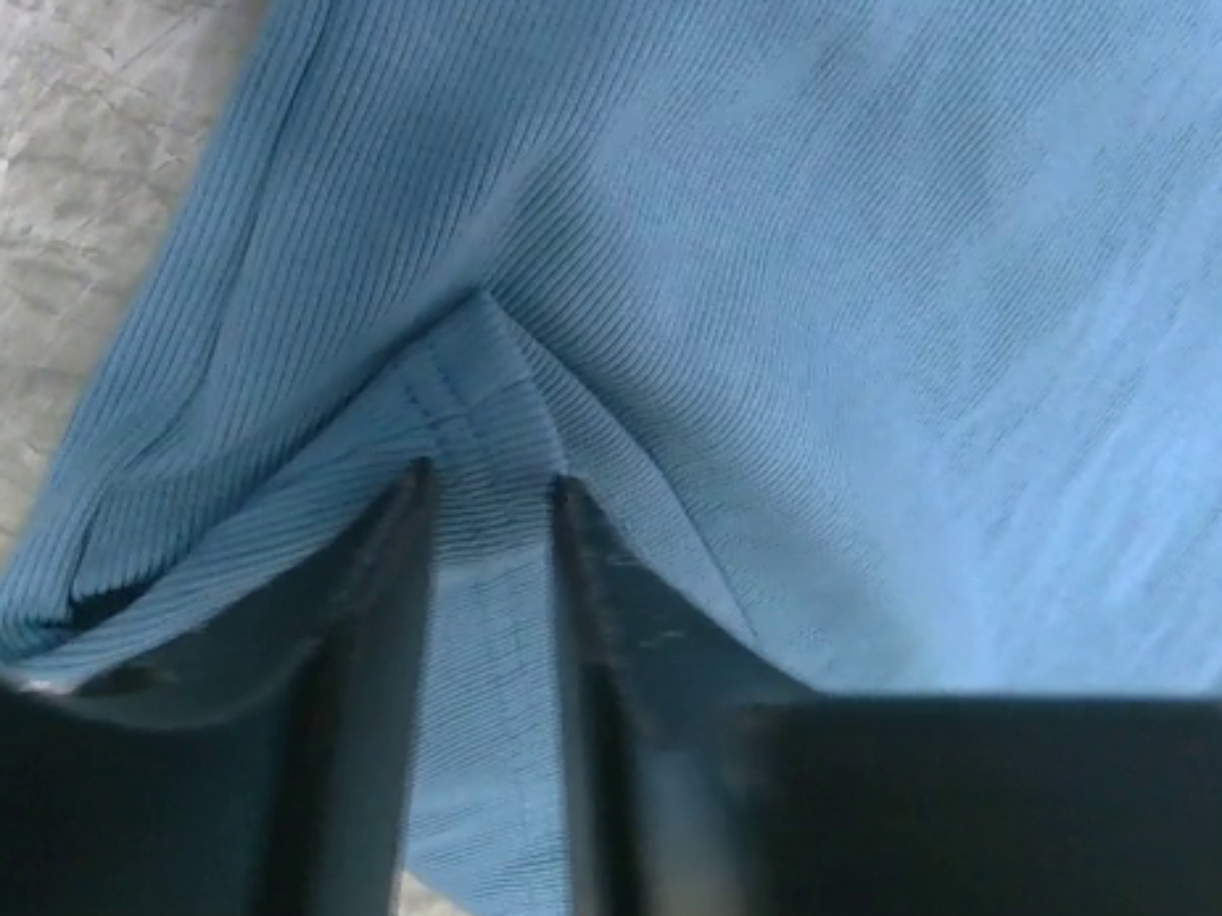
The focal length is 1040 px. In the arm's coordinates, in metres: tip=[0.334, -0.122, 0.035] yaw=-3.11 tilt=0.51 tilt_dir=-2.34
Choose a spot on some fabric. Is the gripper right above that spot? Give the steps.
Fabric: pixel (827, 141)
Spot straight below the gripper: (473, 462)
Error right in the image ≈ 0.065 m
Error up in the image ≈ 0.039 m
Image right, in the arm's axes = (cos(yaw), sin(yaw)) = (cos(-3.11), sin(-3.11)) = (-1.000, -0.032)
Image up, in the arm's axes = (-sin(yaw), cos(yaw)) = (0.032, -1.000)
Move = error right · image right + error up · image up = 0.065 · (-1.000, -0.032) + 0.039 · (0.032, -1.000) = (-0.064, -0.041) m
Target = tip + move = (0.334, -0.122) + (-0.064, -0.041) = (0.270, -0.163) m
Distance to move = √((-0.064)² + (-0.041)²) = 0.076 m
Lined up (within 0.02 m)? 0.076 ≥ 0.02, so no
